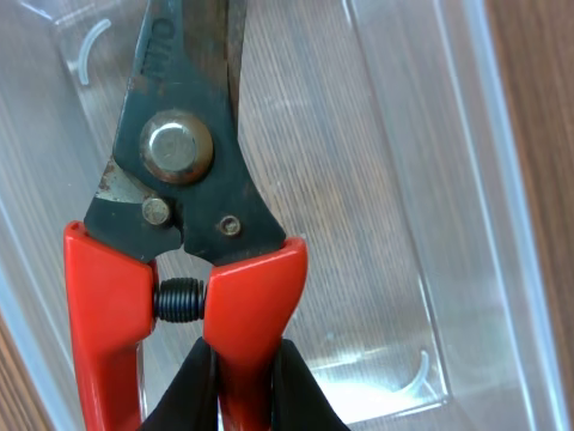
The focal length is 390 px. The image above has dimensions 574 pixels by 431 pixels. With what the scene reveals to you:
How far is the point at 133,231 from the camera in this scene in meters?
0.076

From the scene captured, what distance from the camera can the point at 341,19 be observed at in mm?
209

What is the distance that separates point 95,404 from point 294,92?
0.181 meters

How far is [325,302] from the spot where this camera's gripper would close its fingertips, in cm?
15.1

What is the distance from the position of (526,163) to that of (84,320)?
0.234 m

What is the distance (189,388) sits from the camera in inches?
2.56

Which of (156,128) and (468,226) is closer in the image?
(156,128)

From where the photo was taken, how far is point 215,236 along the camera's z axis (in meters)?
0.079

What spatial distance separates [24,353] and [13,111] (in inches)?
6.36

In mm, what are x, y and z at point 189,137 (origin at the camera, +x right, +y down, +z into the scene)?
(-18, -15, 71)

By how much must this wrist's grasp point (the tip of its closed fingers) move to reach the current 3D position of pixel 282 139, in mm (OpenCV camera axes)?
(7, -78, 127)

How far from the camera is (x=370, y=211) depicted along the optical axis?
0.754 feet

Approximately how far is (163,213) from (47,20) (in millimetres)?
205

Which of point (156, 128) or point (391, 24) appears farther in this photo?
point (391, 24)

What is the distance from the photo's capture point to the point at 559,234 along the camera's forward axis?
0.234m

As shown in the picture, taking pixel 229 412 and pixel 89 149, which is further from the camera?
pixel 89 149

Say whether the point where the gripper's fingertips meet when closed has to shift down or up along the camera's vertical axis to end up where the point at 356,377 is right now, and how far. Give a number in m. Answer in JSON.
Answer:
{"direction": "down", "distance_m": 0.068}

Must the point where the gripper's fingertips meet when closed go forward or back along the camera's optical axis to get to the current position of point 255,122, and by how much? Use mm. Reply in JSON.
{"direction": "forward", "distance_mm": 124}

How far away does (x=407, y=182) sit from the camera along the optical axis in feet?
0.743

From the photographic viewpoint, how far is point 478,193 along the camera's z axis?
0.749 feet

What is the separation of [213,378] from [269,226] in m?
0.031

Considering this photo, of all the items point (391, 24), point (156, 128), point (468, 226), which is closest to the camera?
point (156, 128)

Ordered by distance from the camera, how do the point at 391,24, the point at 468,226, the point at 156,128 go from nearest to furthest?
1. the point at 156,128
2. the point at 391,24
3. the point at 468,226

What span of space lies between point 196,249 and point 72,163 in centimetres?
18.6

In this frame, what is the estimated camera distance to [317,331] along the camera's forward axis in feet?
0.803

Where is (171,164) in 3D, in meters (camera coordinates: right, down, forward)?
(-0.022, -0.009, 0.071)

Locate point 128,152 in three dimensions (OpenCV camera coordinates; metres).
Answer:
(-0.030, -0.012, 0.071)
